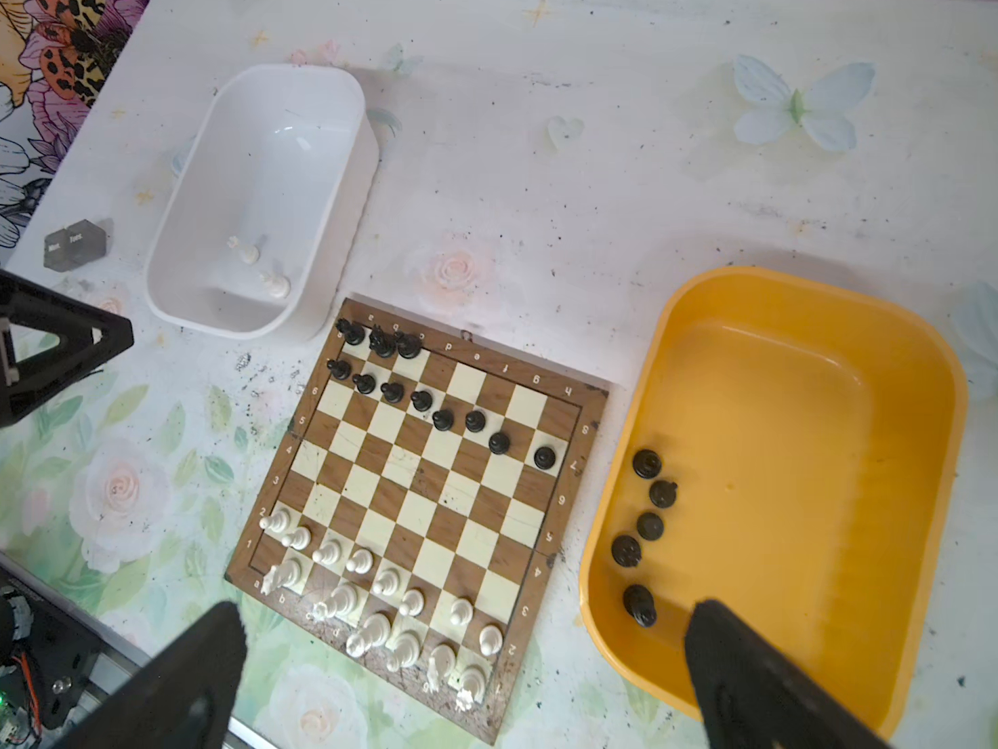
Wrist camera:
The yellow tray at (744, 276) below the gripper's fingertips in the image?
No.
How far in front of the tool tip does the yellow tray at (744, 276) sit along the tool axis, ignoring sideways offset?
About 22.1 centimetres.
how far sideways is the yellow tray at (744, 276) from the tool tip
Approximately 18.2 centimetres right.
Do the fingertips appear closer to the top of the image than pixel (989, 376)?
No.
